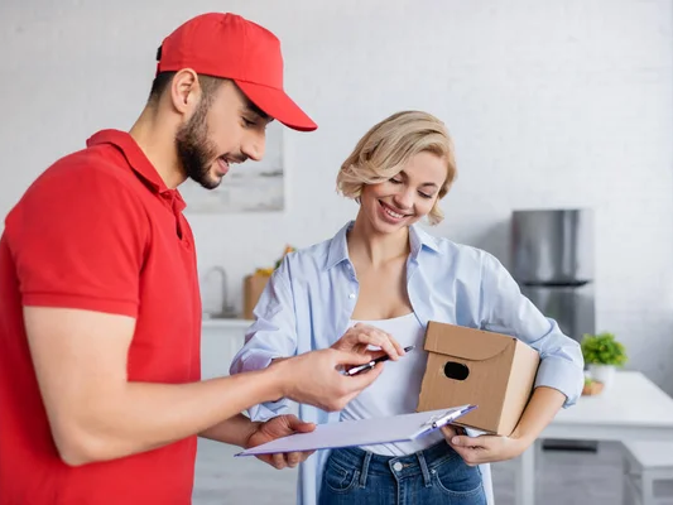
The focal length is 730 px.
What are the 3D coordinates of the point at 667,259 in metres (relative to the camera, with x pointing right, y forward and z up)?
(2.23, 4.93, -0.05)

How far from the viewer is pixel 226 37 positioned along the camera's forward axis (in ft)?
3.61

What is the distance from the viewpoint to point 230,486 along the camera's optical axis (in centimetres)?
409

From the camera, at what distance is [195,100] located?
1112 mm

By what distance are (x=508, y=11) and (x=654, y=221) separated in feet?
5.73

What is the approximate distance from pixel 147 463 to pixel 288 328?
583 mm

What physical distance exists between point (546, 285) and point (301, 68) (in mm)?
2341

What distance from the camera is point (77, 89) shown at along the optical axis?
5.71 metres

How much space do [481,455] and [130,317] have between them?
0.83m

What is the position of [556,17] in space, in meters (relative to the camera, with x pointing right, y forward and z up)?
(1.51, 5.01, 1.61)

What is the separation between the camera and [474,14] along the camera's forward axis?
5.11 m

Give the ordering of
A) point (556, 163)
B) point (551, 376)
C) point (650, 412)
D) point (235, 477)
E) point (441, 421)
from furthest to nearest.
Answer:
point (556, 163)
point (235, 477)
point (650, 412)
point (551, 376)
point (441, 421)

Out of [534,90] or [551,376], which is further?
[534,90]

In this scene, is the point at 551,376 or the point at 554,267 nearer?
the point at 551,376

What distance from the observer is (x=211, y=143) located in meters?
1.13

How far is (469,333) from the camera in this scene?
4.85 ft

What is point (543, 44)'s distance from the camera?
5034mm

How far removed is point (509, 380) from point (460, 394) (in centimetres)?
11

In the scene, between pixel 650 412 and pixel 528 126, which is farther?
pixel 528 126

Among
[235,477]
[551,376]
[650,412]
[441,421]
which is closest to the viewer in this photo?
[441,421]

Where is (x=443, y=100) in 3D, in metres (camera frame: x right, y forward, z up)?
(0.76, 5.15, 1.07)

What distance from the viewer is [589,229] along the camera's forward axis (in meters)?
4.58

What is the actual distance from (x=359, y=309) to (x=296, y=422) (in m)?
0.38
